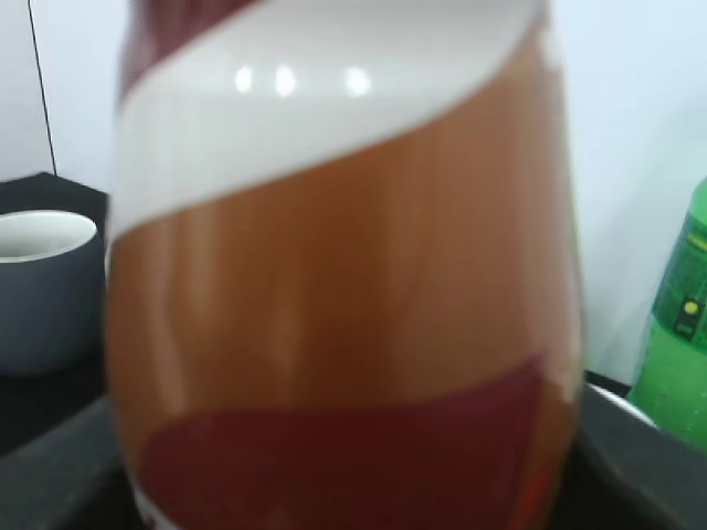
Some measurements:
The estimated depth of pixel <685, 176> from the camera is 31.3 cm.
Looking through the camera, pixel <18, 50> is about 56.6 cm away.
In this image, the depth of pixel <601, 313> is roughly 35.9 cm.
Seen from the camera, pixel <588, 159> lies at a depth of 34.5 cm.
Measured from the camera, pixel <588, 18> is 32.2 cm away.
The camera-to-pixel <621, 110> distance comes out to 32.5 cm.
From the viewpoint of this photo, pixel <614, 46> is 31.8 cm away.
